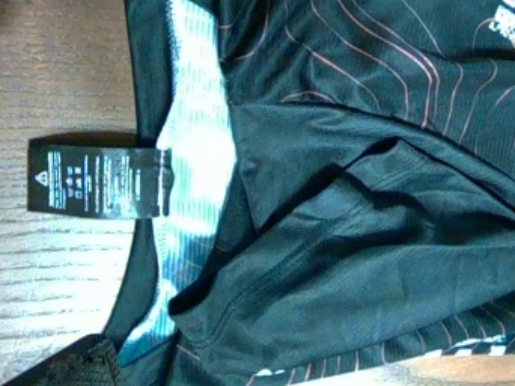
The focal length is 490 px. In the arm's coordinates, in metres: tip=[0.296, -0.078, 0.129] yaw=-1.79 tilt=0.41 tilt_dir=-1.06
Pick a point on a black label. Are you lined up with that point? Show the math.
Black label: pixel (95, 180)
Going straight down, the gripper lands at: (226, 205)
Error right in the image ~ -0.053 m
Error up in the image ~ 0.015 m
Image right, in the arm's axes = (cos(yaw), sin(yaw)) = (cos(-1.79), sin(-1.79)) = (-0.217, -0.976)
Image up, in the arm's axes = (-sin(yaw), cos(yaw)) = (0.976, -0.217)
Move = error right * image right + error up * image up = -0.053 * (-0.217, -0.976) + 0.015 * (0.976, -0.217) = (0.026, 0.048) m
Target = tip + move = (0.296, -0.078) + (0.026, 0.048) = (0.322, -0.030) m
Length of the move = sqrt(0.026**2 + 0.048**2) = 0.055 m
Lined up (within 0.02 m)? 0.055 >= 0.02, so no
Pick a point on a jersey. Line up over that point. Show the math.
Jersey: pixel (438, 199)
Going straight down, the gripper lands at: (226, 205)
Error right in the image ~ 0.105 m
Error up in the image ~ -0.002 m
Image right, in the arm's axes = (cos(yaw), sin(yaw)) = (cos(-1.79), sin(-1.79)) = (-0.217, -0.976)
Image up, in the arm's axes = (-sin(yaw), cos(yaw)) = (0.976, -0.217)
Move = error right * image right + error up * image up = 0.105 * (-0.217, -0.976) + (-0.002) * (0.976, -0.217) = (-0.025, -0.102) m
Target = tip + move = (0.296, -0.078) + (-0.025, -0.102) = (0.271, -0.180) m
Length of the move = sqrt((-0.025)**2 + (-0.102)**2) = 0.105 m
Already lined up (within 0.02 m)? 0.105 >= 0.02, so no
